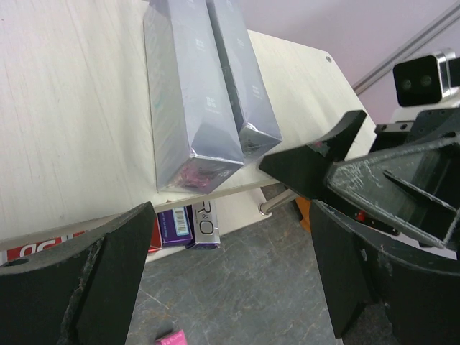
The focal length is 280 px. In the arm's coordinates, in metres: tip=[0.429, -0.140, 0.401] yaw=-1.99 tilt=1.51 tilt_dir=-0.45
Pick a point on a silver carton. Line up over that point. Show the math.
Silver carton: pixel (198, 154)
Where the gripper would land: (197, 235)
Error right in the image ~ -0.024 m
Error up in the image ~ 0.022 m
Image right, in the arm's axes = (cos(yaw), sin(yaw)) = (cos(-1.99), sin(-1.99)) = (-0.407, -0.913)
Image up, in the arm's axes = (-sin(yaw), cos(yaw)) = (0.913, -0.407)
Move = error right * image right + error up * image up = -0.024 * (-0.407, -0.913) + 0.022 * (0.913, -0.407) = (0.030, 0.013) m
New position = tip + move = (0.429, -0.140) + (0.030, 0.013) = (0.459, -0.127) m
Length of the move = sqrt(0.030**2 + 0.013**2) = 0.033 m
Lined up already (within 0.02 m)? 0.033 >= 0.02, so no
